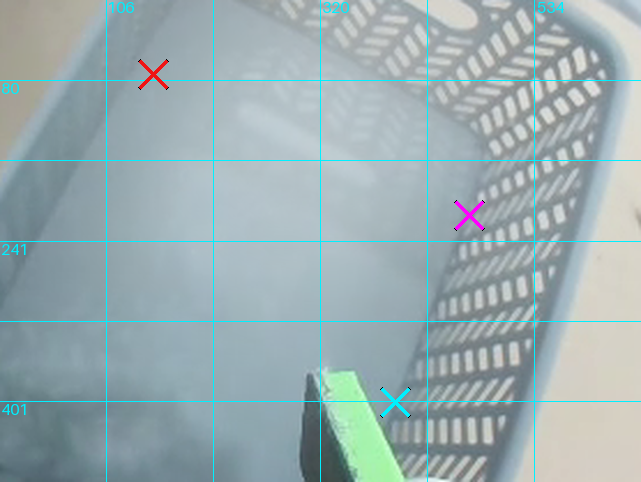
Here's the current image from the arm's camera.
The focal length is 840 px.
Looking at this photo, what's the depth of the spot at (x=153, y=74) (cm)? 43.0 centimetres or so.
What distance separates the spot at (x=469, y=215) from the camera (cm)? 46.7 centimetres, roughly.
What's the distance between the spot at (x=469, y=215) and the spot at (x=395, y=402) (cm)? About 11.3 centimetres, straight-line.
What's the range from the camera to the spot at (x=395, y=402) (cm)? Approximately 43.3 centimetres.
